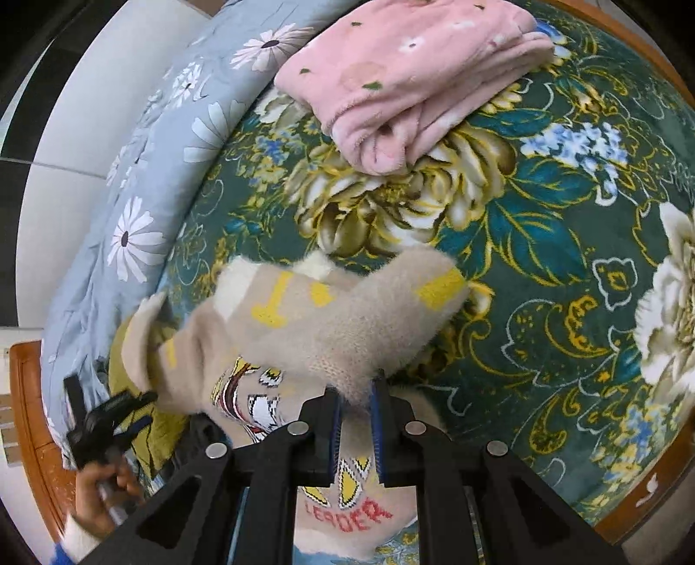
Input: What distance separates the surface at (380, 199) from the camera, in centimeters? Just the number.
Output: 25.3
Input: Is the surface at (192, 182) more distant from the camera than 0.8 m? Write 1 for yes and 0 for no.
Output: 0
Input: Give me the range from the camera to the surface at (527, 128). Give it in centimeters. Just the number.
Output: 18.1
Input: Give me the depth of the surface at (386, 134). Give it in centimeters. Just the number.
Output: 21.5
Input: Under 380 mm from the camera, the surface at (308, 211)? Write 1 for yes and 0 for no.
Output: 1
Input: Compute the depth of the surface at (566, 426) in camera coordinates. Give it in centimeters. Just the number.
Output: 17.0
